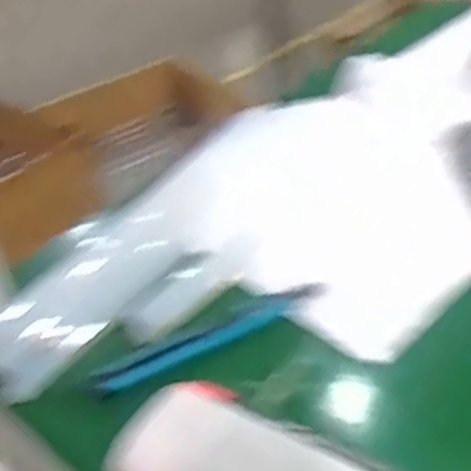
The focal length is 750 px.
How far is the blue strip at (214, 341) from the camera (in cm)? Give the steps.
Edge pixels: (87, 388), (321, 285)
Physical size ≈ 14.3 cm
Apparent size = √((321 - 87)² + (388 - 285)²) = 256 px
Depth = focal length · physical size / apparent size = 750 · 14.3 / 256 = 41.9 cm
